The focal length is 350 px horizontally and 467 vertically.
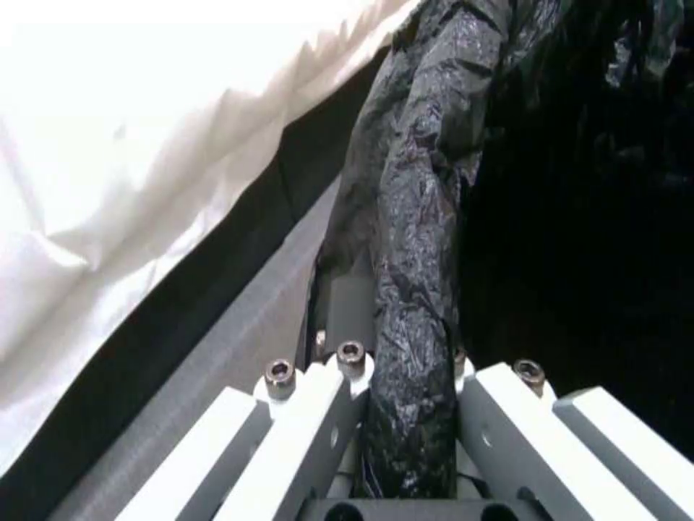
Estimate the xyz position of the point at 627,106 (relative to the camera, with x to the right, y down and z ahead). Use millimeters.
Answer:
(129, -54, 161)

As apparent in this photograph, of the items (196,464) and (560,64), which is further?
(560,64)

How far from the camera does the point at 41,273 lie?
0.198 meters

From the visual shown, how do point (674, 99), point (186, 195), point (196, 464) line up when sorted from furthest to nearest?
point (186, 195), point (674, 99), point (196, 464)

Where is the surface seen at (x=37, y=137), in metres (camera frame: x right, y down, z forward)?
(-0.170, -0.051, 0.192)

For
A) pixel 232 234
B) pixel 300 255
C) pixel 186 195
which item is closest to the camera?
pixel 186 195

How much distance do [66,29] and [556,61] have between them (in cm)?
25.9

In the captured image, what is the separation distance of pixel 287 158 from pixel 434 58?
13.12 inches

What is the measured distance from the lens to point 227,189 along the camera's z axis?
1.089 feet

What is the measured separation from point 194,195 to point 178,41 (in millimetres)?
90

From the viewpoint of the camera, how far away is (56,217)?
0.203 metres

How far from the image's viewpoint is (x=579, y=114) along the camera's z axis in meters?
0.171

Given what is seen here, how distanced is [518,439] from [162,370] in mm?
348

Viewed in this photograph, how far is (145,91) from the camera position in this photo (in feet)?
0.775

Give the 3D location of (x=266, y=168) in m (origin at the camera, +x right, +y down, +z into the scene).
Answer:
(-0.095, -0.083, 0.410)

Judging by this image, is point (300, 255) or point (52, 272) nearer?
point (52, 272)

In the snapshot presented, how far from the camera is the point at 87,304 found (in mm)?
244

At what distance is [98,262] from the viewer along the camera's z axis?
9.35 inches

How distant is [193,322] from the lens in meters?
0.360

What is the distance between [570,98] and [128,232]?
27.9 cm

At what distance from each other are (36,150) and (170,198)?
90 mm

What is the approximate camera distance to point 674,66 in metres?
0.148
